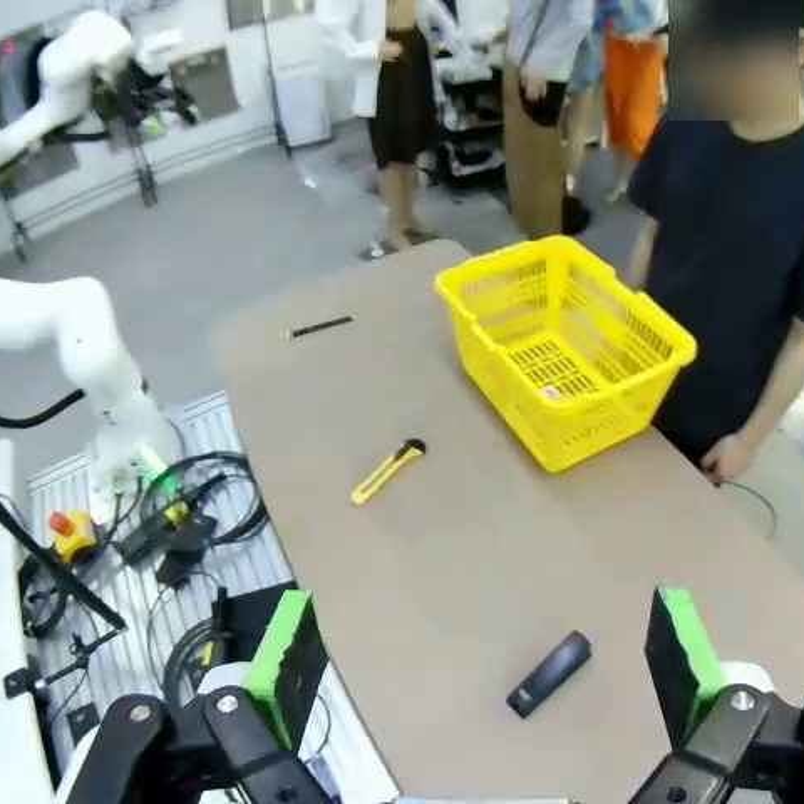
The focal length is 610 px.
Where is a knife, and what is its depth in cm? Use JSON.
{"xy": [387, 471], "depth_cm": 90.7}
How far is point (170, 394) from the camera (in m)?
2.32
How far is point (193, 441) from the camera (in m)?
1.16
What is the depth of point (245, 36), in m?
3.37
